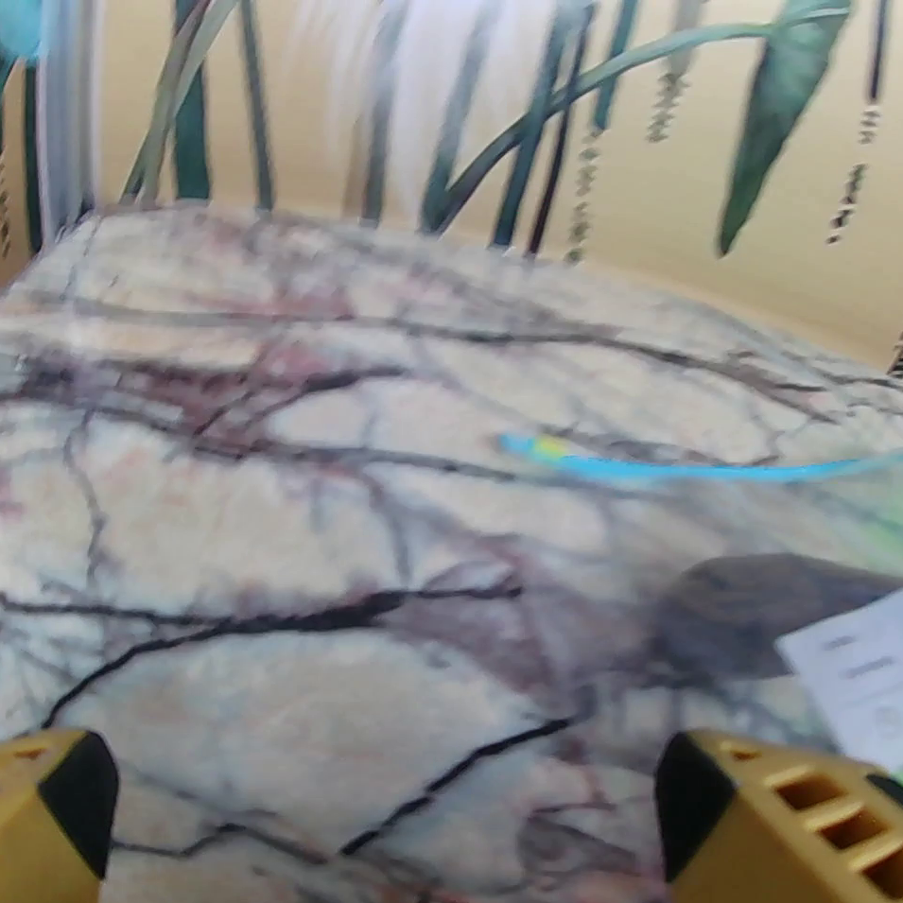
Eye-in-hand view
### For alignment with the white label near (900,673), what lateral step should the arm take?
Right: 13.5 cm.

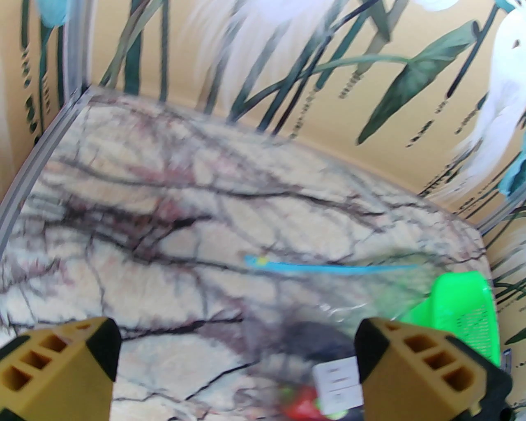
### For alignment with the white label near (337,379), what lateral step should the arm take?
Right: 9.4 cm.

